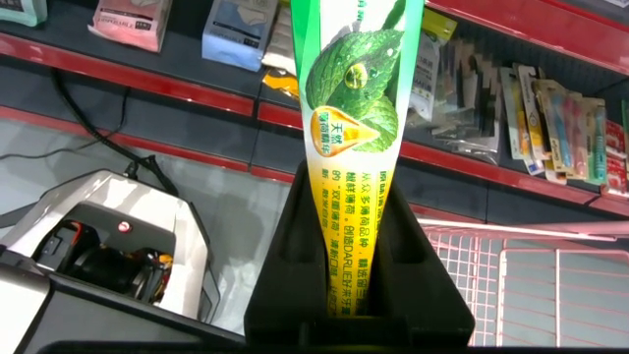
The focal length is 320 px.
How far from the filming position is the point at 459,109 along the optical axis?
696 millimetres

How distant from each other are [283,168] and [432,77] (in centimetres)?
57.2

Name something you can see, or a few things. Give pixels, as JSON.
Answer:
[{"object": "held green box", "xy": [356, 117]}]

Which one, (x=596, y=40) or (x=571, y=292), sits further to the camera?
(x=571, y=292)

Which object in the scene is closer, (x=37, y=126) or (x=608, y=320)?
(x=37, y=126)

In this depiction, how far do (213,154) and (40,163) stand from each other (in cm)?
55.8

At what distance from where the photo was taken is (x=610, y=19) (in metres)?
0.314

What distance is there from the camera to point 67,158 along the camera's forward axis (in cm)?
105.3

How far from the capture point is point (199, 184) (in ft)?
3.715

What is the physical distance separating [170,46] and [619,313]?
1.968 m

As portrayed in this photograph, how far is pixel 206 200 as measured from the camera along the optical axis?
1.132m

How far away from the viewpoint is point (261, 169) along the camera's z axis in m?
1.080

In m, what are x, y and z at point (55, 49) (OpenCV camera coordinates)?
(-0.493, -0.252, 0.624)

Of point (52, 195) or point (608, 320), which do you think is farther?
point (608, 320)

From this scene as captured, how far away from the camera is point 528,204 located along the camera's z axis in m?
1.211

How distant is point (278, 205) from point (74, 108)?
69.4cm

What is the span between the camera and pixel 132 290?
840 mm

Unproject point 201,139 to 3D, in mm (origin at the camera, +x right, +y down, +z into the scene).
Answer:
(-350, -129, 1048)
